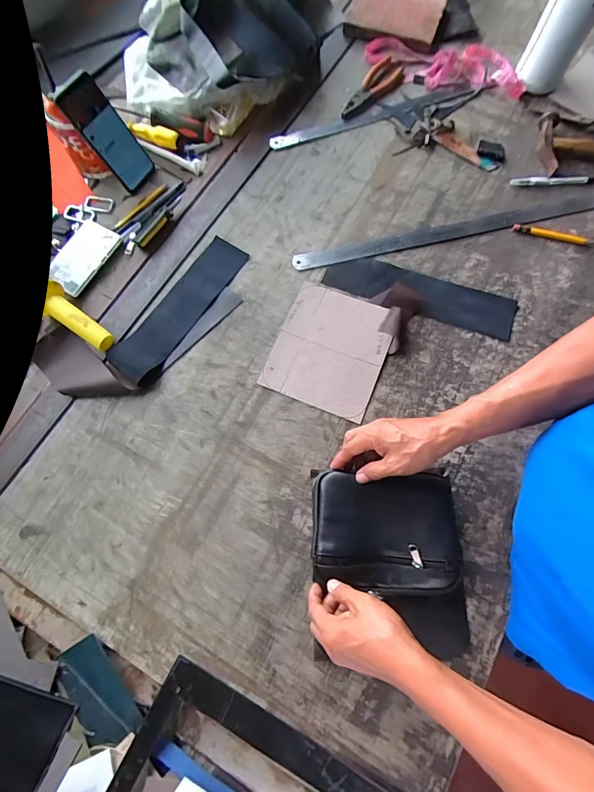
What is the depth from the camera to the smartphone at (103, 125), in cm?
59.2
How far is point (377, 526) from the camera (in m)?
0.455
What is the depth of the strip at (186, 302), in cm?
57.3
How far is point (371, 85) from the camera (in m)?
0.670
